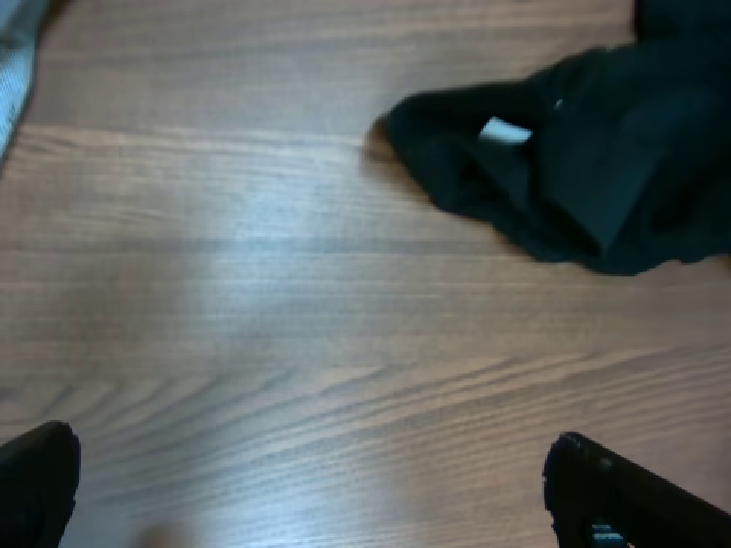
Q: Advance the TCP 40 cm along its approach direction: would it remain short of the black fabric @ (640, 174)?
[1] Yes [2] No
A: [2]
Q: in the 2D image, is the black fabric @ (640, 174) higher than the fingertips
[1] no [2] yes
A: [2]
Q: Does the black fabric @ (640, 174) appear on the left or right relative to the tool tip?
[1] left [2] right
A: [2]
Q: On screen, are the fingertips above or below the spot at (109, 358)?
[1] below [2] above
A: [1]
